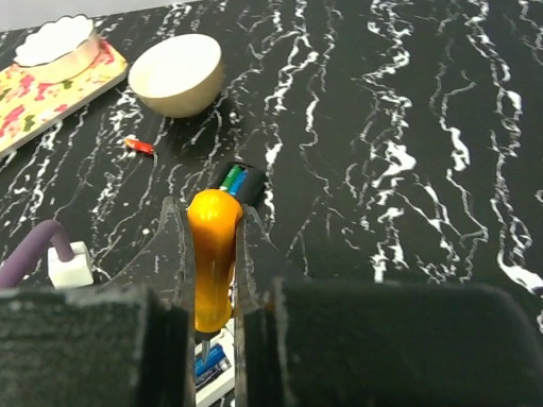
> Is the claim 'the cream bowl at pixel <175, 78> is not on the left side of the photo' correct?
no
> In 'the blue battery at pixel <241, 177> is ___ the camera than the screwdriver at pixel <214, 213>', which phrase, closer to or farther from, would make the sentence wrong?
closer to
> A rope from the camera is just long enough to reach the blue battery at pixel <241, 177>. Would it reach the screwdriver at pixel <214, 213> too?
yes
